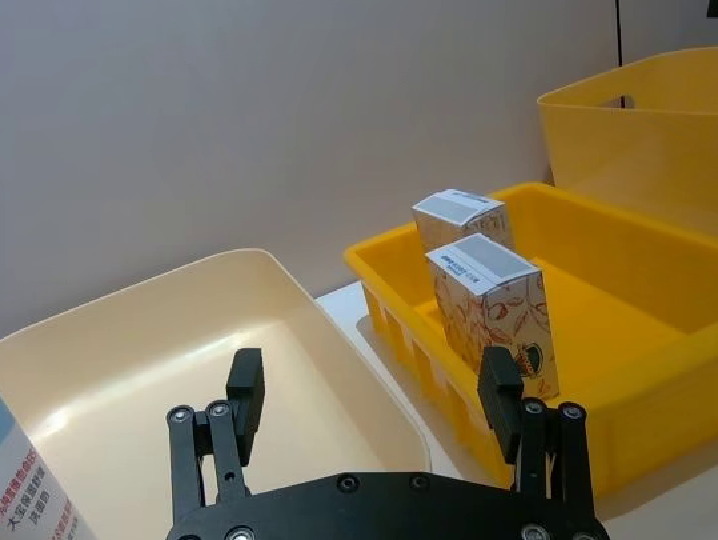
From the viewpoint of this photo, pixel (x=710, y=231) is 39cm away.
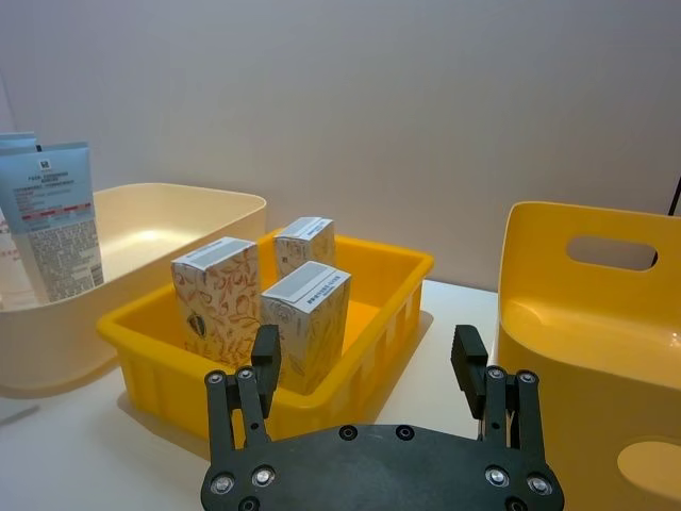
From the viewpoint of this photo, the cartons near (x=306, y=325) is 25cm away.
